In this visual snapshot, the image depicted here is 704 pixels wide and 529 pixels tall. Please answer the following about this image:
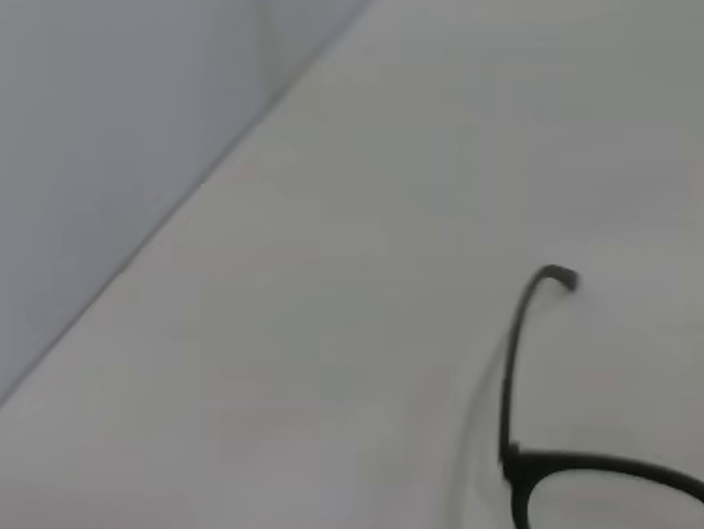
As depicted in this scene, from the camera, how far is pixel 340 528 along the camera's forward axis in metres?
0.38

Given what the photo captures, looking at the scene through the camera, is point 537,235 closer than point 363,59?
Yes

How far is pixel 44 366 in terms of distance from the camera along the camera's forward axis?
18.00 inches

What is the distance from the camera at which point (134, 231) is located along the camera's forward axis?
0.51m

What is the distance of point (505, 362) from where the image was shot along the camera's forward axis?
0.43 m

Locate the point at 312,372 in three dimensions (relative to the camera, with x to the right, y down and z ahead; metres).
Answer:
(-0.015, 0.042, 0.438)

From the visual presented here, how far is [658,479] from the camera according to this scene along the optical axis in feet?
1.25

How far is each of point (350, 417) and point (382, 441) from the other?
0.02 metres

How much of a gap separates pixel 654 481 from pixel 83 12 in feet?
0.89

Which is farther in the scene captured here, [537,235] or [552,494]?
[537,235]

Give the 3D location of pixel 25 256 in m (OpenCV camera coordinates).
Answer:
(-0.126, -0.003, 0.439)

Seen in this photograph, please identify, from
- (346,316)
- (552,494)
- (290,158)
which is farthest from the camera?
(290,158)

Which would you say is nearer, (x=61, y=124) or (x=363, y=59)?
(x=61, y=124)

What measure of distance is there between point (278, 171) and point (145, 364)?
0.446 ft

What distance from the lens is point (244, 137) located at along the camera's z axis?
1.884ft

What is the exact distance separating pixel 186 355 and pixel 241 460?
0.209ft

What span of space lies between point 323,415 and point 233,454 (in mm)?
36

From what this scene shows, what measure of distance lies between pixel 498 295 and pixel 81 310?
0.573ft

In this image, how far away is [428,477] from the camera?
390mm

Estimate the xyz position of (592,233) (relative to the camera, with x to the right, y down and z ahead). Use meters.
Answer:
(0.100, -0.013, 0.485)

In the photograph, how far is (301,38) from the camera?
621 mm

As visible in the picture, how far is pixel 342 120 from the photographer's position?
1.893ft

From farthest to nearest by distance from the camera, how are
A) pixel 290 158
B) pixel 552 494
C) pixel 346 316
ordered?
pixel 290 158 > pixel 346 316 > pixel 552 494
